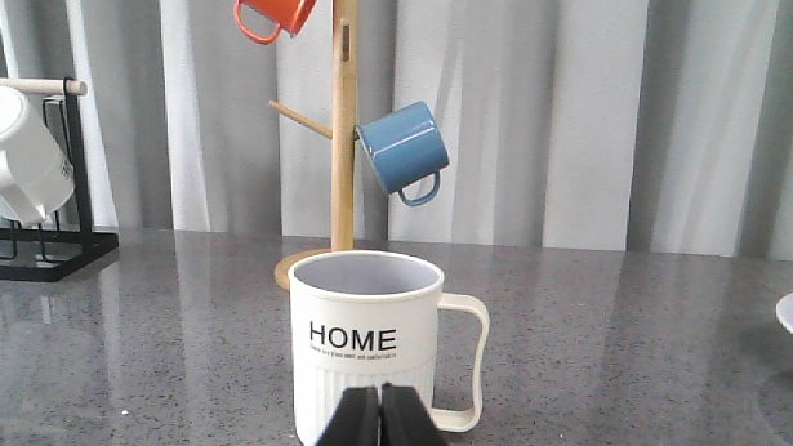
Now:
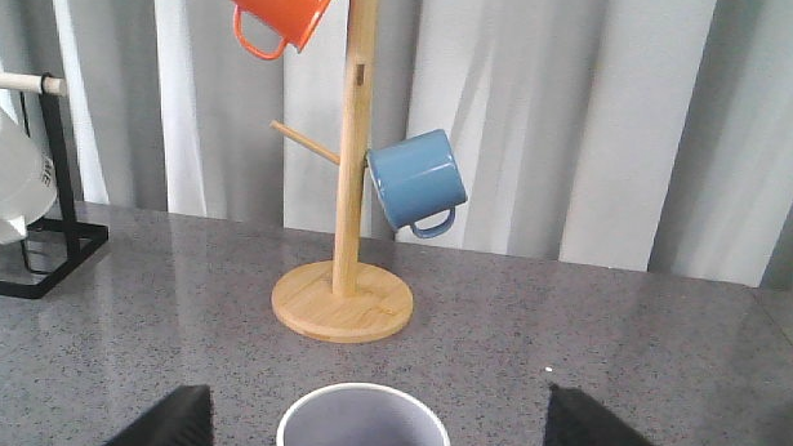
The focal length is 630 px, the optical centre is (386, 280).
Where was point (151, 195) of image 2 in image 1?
[157, 219]
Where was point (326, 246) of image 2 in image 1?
[324, 243]
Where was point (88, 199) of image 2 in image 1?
[98, 223]
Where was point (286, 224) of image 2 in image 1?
[285, 233]
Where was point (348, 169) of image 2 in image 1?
[340, 139]
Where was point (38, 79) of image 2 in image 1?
[60, 82]
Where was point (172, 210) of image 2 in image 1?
[177, 228]
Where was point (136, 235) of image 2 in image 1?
[143, 243]
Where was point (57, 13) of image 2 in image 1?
[76, 50]
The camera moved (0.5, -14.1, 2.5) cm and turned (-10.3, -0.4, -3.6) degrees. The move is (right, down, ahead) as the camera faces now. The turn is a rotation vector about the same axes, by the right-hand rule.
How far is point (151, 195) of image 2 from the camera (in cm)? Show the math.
Same point in image 1: (157, 219)
Lens distortion: small
Without the rotation = (157, 219) rotated by (10.3, 0.4, 3.6) degrees = (162, 87)
Shift in y = 87 - 195 = -108 px
Pixels from centre = 87 - 280 = -193 px
Depth = (focal length × move down - pixels from centre × move ahead) / shift = (630 × (-14.1) - (-193) × 2.5) / (-108) = (-8883 - (-482.5)) / (-108) = -8400.5 / (-108) = 77.8 cm
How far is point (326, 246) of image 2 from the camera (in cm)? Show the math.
Same point in image 1: (324, 243)
Lens distortion: small
Without the rotation = (324, 243) rotated by (10.3, 0.4, 3.6) degrees = (333, 123)
Shift in y = 123 - 246 = -123 px
Pixels from centre = 123 - 280 = -157 px
Depth = (focal length × move down - pixels from centre × move ahead) / shift = (630 × (-14.1) - (-157) × 2.5) / (-123) = (-8883 - (-392.5)) / (-123) = -8490.5 / (-123) = 69.0 cm
